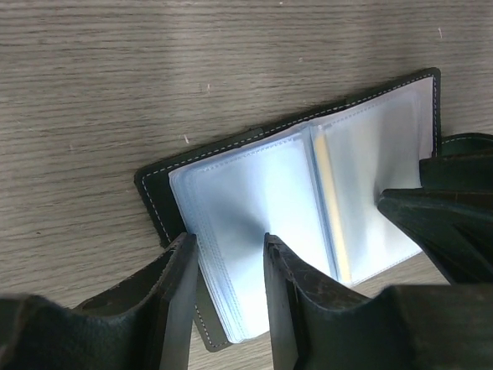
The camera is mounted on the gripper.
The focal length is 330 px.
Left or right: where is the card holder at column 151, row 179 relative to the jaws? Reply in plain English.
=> Left, no doubt.
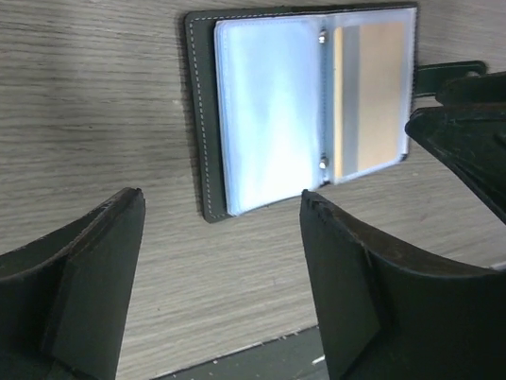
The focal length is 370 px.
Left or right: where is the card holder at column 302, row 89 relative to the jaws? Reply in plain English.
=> Right, no doubt.
